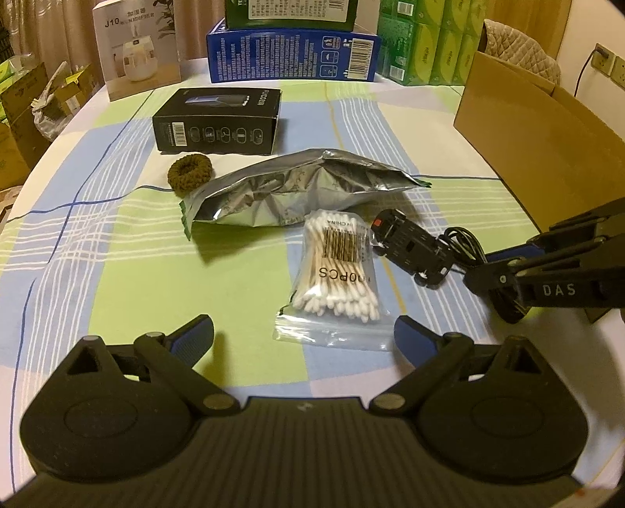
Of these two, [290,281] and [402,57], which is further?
[402,57]

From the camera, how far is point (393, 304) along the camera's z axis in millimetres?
189

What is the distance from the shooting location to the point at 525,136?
0.783 ft

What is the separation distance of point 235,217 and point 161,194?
0.102 metres

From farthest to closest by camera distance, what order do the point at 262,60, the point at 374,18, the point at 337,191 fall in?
the point at 374,18, the point at 262,60, the point at 337,191

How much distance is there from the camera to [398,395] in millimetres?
63

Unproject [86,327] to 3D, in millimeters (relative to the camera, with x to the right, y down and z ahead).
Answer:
(-153, 55, 157)

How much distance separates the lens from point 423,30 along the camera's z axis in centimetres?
37.6

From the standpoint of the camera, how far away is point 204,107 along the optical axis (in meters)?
0.255

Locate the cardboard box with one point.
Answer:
(546,144)

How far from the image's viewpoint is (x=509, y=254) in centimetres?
17.7

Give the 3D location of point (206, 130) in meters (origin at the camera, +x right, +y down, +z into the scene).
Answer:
(-0.097, -0.116, 0.259)

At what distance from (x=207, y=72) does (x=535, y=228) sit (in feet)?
1.824

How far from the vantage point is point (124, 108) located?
355 millimetres

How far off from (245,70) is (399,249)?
38.3 cm

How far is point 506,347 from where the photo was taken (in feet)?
0.244

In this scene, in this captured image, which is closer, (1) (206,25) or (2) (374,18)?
(2) (374,18)

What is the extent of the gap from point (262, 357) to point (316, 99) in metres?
0.345
